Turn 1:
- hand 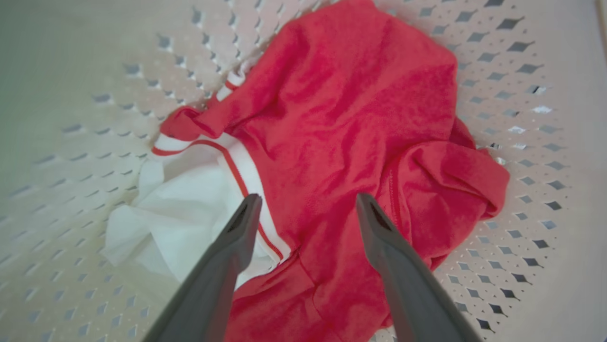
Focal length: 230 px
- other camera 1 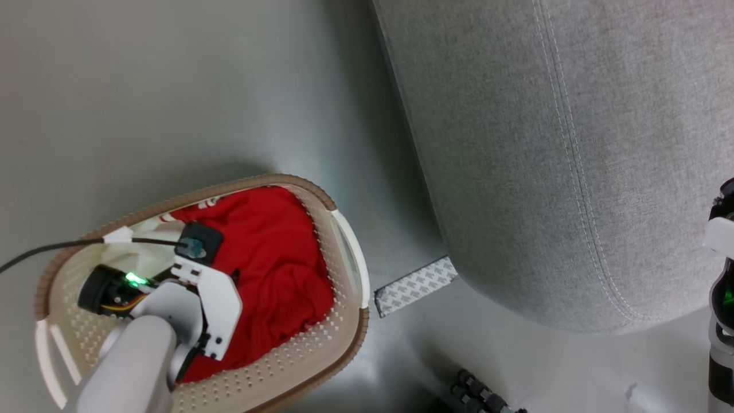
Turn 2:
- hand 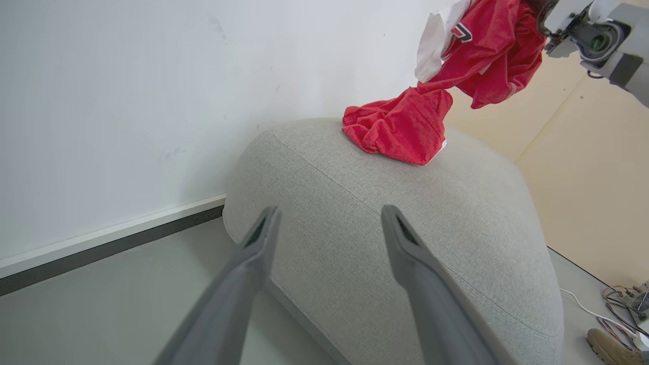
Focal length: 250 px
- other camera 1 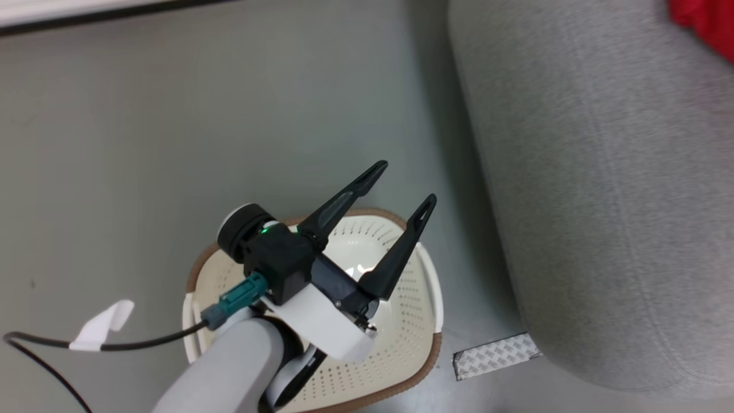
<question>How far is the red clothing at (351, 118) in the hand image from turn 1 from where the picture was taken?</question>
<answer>15.1 centimeters</answer>
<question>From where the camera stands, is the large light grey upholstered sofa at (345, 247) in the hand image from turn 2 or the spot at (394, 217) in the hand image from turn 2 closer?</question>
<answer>the spot at (394, 217) in the hand image from turn 2</answer>
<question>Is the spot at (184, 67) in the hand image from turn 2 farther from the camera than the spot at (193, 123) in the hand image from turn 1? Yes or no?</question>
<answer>yes</answer>
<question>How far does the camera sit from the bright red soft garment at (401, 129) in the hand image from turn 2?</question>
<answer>41.8 centimeters</answer>
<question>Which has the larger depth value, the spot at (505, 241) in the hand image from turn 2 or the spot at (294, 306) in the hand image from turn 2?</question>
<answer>the spot at (294, 306) in the hand image from turn 2</answer>
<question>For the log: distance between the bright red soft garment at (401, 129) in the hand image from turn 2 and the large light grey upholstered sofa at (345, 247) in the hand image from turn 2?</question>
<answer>22.4 centimeters</answer>
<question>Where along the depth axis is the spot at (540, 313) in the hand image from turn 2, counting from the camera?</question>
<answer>28.4 centimeters</answer>
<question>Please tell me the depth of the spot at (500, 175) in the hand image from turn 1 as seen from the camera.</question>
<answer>15.1 centimeters</answer>
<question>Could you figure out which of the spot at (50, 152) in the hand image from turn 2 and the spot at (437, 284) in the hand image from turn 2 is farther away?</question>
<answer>the spot at (50, 152) in the hand image from turn 2</answer>
